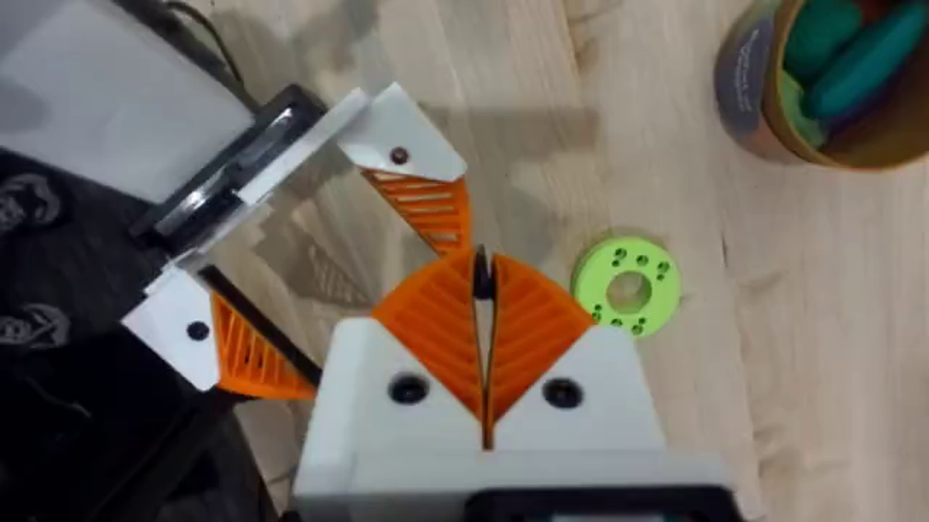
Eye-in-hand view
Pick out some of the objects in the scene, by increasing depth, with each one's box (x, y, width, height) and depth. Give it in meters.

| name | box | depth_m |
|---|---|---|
| teal object | [804, 0, 124, 119] | 0.363 |
| teal object | [784, 0, 80, 86] | 0.379 |
| teal object | [778, 70, 49, 79] | 0.399 |
| green plastic ring | [572, 238, 109, 98] | 0.434 |

